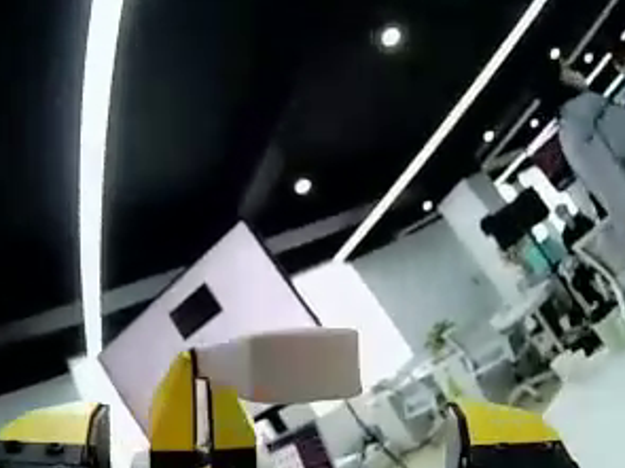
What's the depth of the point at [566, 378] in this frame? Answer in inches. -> 40
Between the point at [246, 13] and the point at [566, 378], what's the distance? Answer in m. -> 2.19
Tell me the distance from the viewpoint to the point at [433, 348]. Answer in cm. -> 413
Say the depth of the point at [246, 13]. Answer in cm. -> 216
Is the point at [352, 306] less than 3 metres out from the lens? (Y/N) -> N
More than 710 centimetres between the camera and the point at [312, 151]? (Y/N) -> N
